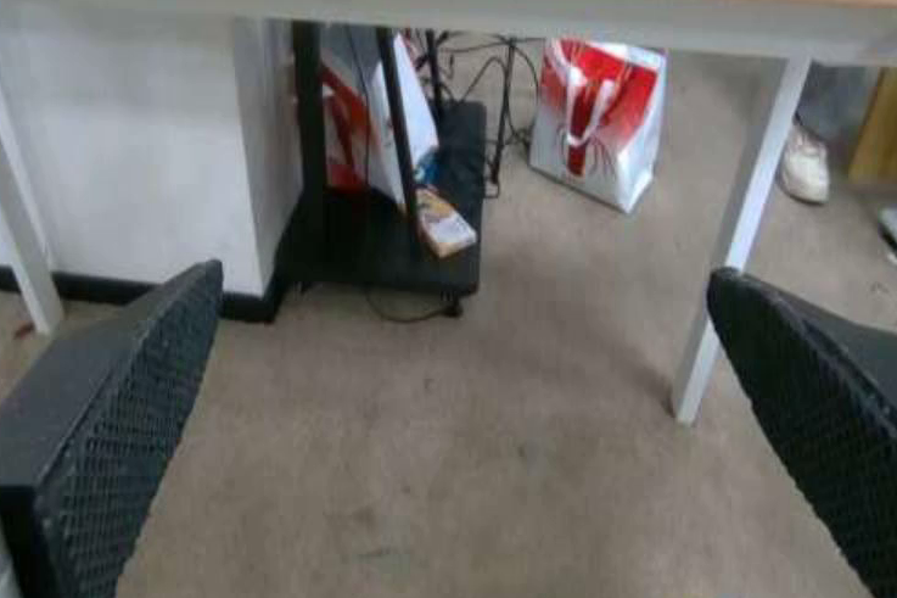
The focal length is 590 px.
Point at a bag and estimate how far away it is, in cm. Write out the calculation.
Position in the image: (603, 89)
Endpoints: (537, 115), (659, 133)
Span in pixels = sqrt((659 - 537)**2 + (133 - 115)**2) = 123 px
True span ~ 30.7 cm
Depth = focal length * true span / span in pixels = 590 * 30.7 / 123 = 147.3 cm
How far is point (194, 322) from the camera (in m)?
0.101
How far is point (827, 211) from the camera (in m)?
1.519
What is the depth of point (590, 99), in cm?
142.1
